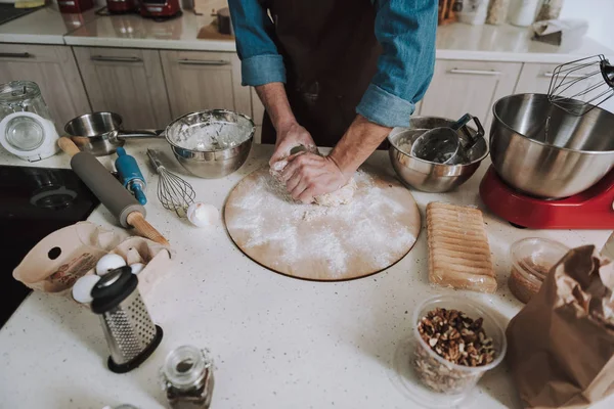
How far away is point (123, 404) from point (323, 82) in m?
1.01

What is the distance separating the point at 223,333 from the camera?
2.23 ft

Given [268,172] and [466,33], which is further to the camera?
[466,33]

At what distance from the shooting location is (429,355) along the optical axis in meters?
0.59

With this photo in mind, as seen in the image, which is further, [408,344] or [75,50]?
[75,50]

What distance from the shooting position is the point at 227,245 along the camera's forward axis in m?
0.86

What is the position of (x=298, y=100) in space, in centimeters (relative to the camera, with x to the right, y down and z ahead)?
(-3, -34, 131)

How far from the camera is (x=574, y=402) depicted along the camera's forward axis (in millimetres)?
530

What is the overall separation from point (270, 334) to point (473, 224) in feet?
1.63

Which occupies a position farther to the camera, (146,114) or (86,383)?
(146,114)

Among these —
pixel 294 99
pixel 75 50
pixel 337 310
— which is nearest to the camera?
pixel 337 310

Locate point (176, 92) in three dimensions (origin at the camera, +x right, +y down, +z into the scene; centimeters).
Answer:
(-72, -62, 219)

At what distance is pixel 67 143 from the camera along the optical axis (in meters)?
1.06

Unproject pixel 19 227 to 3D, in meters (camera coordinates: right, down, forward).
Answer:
(-0.65, 0.05, 0.90)

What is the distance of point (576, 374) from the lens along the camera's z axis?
1.70 ft

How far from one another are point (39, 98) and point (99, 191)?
408 mm

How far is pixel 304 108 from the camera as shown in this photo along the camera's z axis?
1.32m

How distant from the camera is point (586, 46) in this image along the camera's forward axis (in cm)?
205

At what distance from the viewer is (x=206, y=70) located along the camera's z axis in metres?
2.08

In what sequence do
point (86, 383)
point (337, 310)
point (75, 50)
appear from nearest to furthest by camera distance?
point (86, 383) → point (337, 310) → point (75, 50)

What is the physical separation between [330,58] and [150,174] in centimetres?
63

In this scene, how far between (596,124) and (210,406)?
975 millimetres

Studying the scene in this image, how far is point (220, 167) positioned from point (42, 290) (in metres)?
0.47
